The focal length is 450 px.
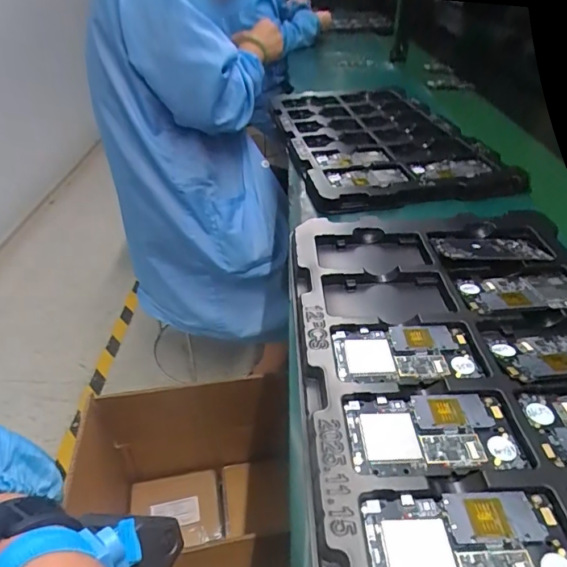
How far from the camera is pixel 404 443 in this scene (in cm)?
34.4

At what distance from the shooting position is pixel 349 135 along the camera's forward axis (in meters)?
0.940

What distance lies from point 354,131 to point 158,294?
0.640 metres

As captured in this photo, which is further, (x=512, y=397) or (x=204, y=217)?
(x=204, y=217)

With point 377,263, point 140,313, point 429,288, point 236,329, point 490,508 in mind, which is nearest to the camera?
point 490,508

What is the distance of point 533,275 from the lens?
504mm

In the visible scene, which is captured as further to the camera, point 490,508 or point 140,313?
point 140,313

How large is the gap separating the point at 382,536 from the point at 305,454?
0.078m

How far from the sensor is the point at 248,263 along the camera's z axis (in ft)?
3.385

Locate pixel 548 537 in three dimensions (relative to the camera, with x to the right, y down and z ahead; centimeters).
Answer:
(17.2, 16.4, 29.0)

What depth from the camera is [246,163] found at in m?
1.100

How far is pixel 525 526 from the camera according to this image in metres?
0.294

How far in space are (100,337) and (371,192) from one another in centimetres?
106.9

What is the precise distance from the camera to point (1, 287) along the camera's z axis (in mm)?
1492

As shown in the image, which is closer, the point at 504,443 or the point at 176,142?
the point at 504,443

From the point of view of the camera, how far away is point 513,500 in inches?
12.16

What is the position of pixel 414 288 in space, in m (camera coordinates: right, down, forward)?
(0.150, 0.006, 0.513)

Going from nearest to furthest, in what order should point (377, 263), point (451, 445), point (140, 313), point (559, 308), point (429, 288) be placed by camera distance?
point (451, 445), point (559, 308), point (429, 288), point (377, 263), point (140, 313)

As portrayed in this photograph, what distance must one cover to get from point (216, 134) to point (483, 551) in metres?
0.923

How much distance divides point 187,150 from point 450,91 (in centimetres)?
78.7

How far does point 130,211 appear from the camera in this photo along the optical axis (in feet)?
3.488

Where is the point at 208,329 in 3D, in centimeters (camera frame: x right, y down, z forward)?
(-19.4, 12.1, 116.7)

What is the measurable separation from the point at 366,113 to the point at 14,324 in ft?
4.048
